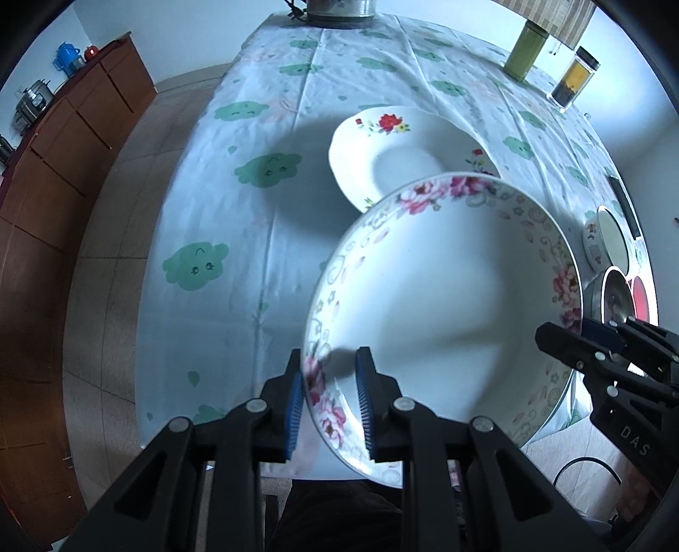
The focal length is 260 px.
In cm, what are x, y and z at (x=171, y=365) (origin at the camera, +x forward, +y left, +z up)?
(18.9, 14.0, -6.6)

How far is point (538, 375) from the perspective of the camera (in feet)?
0.405

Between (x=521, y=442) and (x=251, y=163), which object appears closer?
(x=521, y=442)

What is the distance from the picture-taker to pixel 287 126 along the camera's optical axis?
0.251m

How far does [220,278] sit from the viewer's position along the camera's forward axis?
209 millimetres

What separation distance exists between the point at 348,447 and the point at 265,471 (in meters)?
0.116

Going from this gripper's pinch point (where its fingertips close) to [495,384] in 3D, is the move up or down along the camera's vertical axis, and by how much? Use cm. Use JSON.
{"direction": "down", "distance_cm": 2.5}

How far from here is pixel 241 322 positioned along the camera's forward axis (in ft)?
0.658

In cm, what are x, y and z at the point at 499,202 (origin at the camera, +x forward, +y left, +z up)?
(11.4, -9.1, 4.8)

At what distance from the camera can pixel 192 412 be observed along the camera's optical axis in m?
0.181

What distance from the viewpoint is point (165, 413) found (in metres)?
0.178

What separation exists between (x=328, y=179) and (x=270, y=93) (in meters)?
0.180

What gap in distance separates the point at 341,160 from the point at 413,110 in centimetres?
12.1

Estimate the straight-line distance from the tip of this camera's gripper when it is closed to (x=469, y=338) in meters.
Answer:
0.080

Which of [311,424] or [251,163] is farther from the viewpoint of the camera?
[251,163]

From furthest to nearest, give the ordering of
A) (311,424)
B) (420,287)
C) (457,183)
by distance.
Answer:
1. (311,424)
2. (420,287)
3. (457,183)

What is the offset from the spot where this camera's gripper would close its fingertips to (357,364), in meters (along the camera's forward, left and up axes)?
(-0.016, -0.012, 0.001)

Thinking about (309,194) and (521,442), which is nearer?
(521,442)

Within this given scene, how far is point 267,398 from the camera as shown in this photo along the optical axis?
84 millimetres

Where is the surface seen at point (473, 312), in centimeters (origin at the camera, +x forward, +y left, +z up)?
(13.3, -8.2, -1.3)

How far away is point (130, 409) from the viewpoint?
88.9 centimetres

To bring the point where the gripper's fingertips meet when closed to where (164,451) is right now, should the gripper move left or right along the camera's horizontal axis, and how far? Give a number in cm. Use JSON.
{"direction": "left", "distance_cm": 4.7}

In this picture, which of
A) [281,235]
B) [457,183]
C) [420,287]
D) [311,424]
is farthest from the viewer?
[281,235]

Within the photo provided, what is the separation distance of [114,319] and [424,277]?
145.7 centimetres

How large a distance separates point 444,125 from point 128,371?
4.758ft

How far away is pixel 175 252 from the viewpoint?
0.212m

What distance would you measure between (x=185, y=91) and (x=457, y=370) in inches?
95.30
